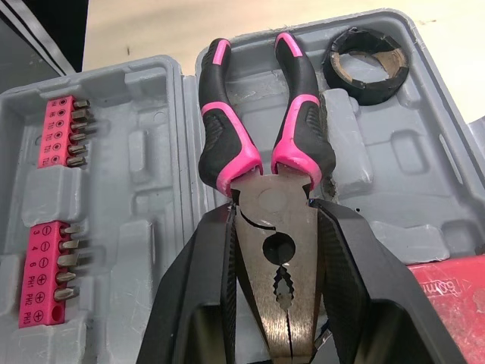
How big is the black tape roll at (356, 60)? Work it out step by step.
Actual span: about 4.2 cm
Opposite edges: (331, 45), (400, 85)
Span in pixels = sqrt((400 - 331)^2 + (85 - 45)^2) = 80 px
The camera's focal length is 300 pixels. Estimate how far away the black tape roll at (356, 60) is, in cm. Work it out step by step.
Distance from the camera = focal length * actual span / span in pixels = 300 * 4.2 / 80 = 15.8 cm
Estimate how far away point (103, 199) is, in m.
0.16
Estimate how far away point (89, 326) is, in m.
0.13
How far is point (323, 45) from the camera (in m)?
0.17
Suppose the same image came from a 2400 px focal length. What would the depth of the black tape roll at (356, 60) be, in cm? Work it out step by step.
Distance from the camera = focal length * actual span / span in pixels = 2400 * 4.2 / 80 = 126.0 cm
